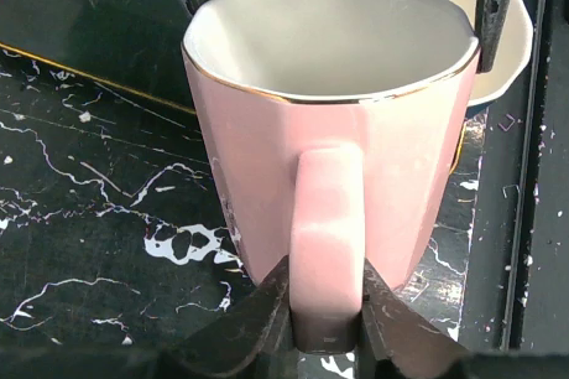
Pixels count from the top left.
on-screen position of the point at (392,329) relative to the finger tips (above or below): below
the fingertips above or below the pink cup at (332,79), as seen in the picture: below
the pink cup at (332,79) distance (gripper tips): 2.7in
